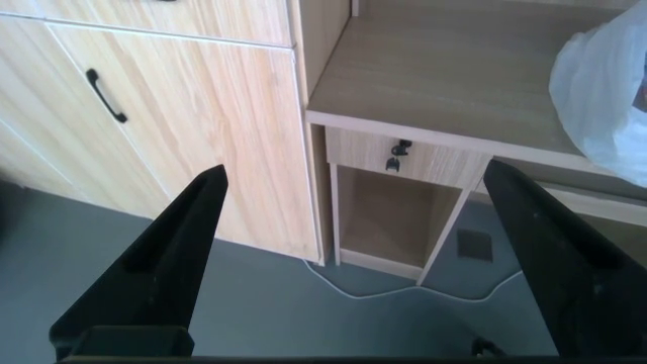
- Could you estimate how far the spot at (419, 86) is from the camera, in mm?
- 570 millimetres.
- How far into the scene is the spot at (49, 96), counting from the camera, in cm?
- 72.4 centimetres.
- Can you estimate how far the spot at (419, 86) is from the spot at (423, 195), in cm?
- 59.5 centimetres.
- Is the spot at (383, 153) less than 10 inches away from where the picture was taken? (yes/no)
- No.
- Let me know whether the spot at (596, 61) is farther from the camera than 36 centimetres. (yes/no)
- Yes.
